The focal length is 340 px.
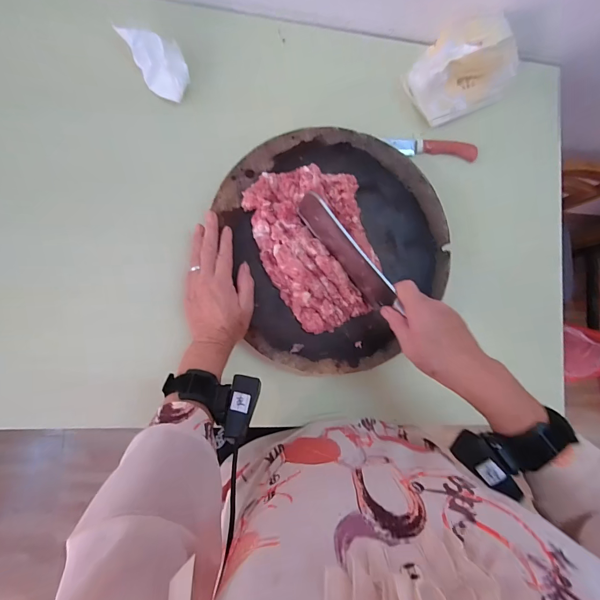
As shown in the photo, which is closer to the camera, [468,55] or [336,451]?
[336,451]

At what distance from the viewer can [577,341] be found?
1.074m

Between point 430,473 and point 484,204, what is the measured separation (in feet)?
1.420

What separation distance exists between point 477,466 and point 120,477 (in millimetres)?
328

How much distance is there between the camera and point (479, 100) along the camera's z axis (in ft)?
1.705

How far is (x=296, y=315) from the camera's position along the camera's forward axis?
44.4 centimetres

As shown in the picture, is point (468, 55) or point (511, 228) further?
point (511, 228)

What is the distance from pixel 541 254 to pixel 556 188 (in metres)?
0.118

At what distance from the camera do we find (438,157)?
0.536 m

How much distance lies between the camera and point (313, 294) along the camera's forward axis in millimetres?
432

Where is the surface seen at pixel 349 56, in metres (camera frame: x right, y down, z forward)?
(0.083, -0.407, 0.572)

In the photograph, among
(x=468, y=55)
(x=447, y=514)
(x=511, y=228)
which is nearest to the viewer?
(x=447, y=514)

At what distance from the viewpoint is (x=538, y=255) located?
0.536 meters

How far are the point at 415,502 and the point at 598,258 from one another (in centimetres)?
139.8

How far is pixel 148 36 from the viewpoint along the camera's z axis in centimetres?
44.5

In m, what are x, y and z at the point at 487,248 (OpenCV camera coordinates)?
(0.296, -0.081, 0.540)

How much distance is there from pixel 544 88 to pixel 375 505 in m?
0.629

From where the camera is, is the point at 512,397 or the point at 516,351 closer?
the point at 512,397

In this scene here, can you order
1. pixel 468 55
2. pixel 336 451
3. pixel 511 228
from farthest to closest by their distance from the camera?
pixel 511 228
pixel 468 55
pixel 336 451

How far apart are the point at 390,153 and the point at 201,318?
34.2 cm

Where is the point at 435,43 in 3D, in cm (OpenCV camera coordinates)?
(19.2, -36.3, 48.5)

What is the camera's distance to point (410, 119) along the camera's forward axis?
21.56 inches

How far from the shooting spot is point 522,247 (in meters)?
0.536
